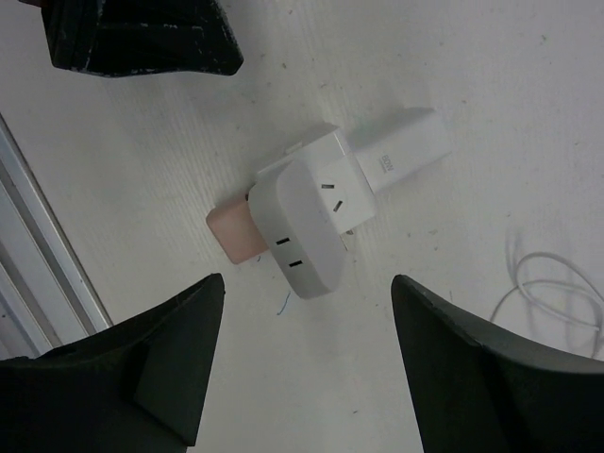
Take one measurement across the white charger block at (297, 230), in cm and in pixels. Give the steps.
True size ≈ 6.4 cm
Edges: (271, 171), (326, 294)
Size in the image = √((326 - 271)² + (294 - 171)²) = 135 px
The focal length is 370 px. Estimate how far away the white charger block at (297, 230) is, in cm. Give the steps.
Distance = focal length · true size / size in the image = 370 · 6.4 / 135 = 17.5 cm
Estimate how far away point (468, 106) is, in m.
0.273
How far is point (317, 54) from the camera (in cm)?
25.0
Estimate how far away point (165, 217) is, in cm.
27.3
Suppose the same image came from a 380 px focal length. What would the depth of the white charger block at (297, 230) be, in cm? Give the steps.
Distance = focal length · true size / size in the image = 380 · 6.4 / 135 = 18.0 cm
